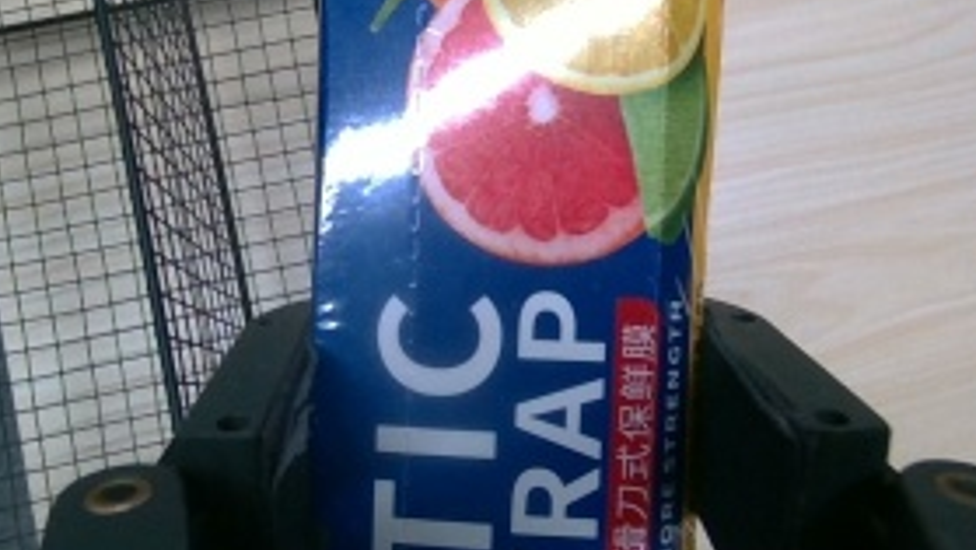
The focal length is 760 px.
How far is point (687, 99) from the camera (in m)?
0.083
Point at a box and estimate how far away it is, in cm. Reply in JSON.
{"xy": [522, 1], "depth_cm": 8.4}
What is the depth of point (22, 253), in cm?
37.1
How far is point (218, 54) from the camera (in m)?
0.380
